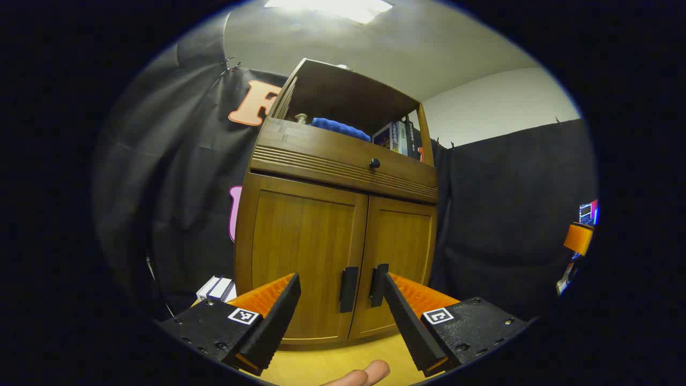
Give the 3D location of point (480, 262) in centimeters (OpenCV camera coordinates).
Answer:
(86.0, 47.7, 73.4)

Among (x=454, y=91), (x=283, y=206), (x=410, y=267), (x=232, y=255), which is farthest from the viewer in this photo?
(x=454, y=91)

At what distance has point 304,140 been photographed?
1.162 ft

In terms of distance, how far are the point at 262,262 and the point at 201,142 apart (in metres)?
0.654

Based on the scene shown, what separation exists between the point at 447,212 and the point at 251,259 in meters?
1.284

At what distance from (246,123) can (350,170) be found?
2.017ft

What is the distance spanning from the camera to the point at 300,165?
33.6cm

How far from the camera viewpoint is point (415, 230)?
44.5 cm

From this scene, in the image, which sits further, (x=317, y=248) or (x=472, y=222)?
(x=472, y=222)

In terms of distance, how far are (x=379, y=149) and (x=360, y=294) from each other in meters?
0.422

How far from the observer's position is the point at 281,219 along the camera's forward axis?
30.7 cm

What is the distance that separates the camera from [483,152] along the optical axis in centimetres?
95.8

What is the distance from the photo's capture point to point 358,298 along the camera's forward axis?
347mm

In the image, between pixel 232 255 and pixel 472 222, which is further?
pixel 472 222

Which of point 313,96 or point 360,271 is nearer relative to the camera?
point 360,271

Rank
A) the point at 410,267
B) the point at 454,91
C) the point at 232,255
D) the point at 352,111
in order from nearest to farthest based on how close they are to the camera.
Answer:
the point at 410,267, the point at 232,255, the point at 352,111, the point at 454,91

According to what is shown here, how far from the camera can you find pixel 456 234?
98.7 centimetres

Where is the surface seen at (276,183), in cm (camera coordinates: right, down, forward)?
(-12.8, -2.5, 31.1)

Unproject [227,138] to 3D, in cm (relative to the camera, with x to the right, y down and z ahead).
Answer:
(-50.9, -28.3, 59.2)

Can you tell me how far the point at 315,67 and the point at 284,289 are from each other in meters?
0.765

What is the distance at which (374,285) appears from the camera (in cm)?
35.1

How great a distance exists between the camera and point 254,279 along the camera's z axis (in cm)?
26.2

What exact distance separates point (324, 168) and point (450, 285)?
1206 mm
